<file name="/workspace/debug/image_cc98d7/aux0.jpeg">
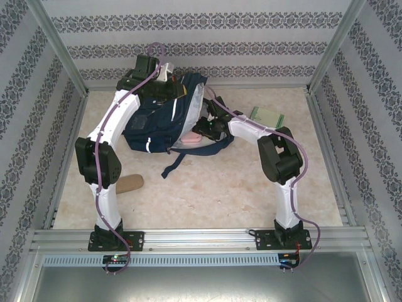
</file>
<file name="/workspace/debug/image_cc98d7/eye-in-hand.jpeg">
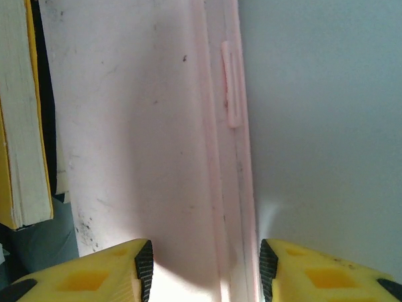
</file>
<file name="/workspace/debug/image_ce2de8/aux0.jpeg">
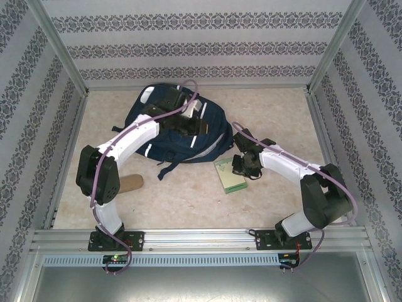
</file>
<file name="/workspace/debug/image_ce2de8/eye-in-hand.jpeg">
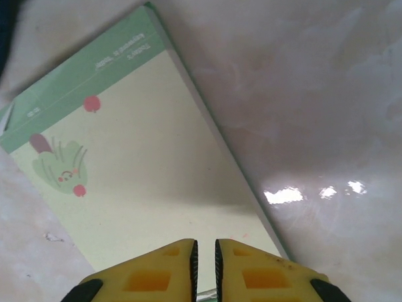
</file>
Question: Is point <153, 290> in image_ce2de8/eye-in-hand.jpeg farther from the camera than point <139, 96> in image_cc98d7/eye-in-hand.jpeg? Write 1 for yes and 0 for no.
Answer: 0

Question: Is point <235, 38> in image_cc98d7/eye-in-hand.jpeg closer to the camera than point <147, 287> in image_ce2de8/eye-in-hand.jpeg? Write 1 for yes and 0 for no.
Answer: 0

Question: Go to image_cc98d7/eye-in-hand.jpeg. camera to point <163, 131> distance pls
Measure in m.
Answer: About 0.100 meters.

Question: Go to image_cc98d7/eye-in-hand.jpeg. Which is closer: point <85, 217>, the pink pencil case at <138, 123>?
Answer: The pink pencil case at <138, 123>.

